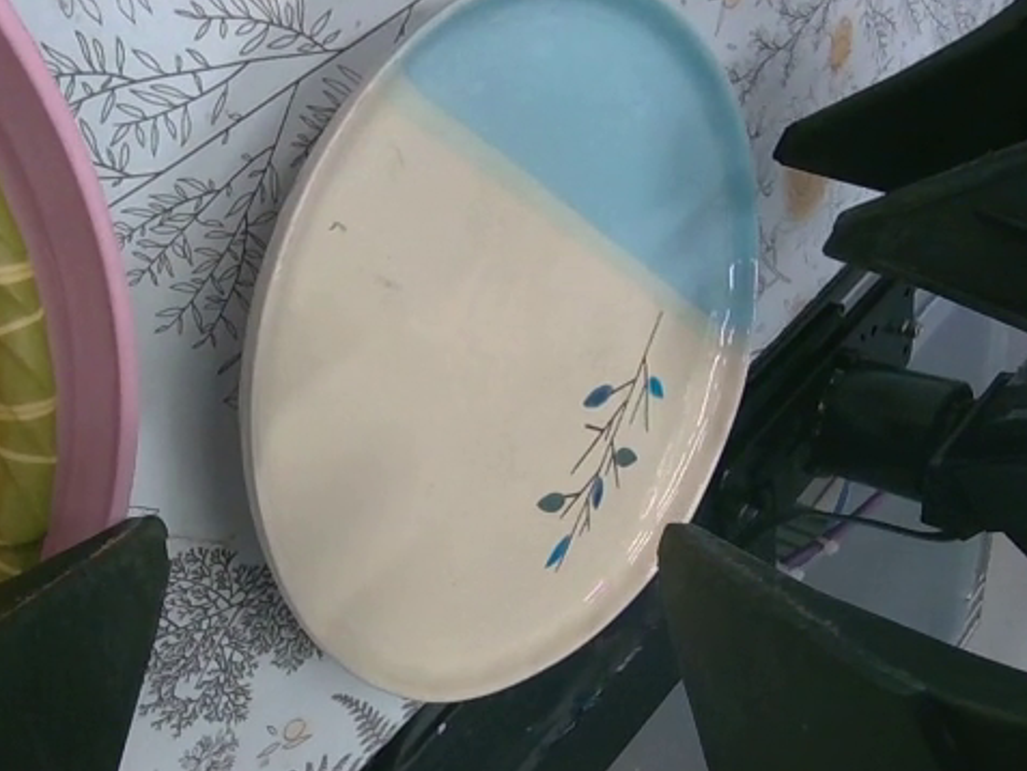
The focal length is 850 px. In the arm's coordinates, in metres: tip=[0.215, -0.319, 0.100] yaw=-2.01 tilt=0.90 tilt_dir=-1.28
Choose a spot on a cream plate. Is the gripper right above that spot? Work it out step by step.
Cream plate: at (494, 358)
Where the gripper would land: (252, 462)
Offset right in the image ≈ 0.079 m
Offset up in the image ≈ 0.011 m
Image right, in the arm's axes = (cos(yaw), sin(yaw)) = (cos(-2.01), sin(-2.01)) = (-0.425, -0.905)
Image up, in the arm's axes = (-sin(yaw), cos(yaw)) = (0.905, -0.425)
Move = offset right * image right + offset up * image up = 0.079 * (-0.425, -0.905) + 0.011 * (0.905, -0.425) = (-0.024, -0.076) m
New position = tip + move = (0.215, -0.319) + (-0.024, -0.076) = (0.191, -0.395) m
Distance to move = sqrt((-0.024)^2 + (-0.076)^2) = 0.080 m
Lined up (within 0.02 m)? 0.080 >= 0.02, so no
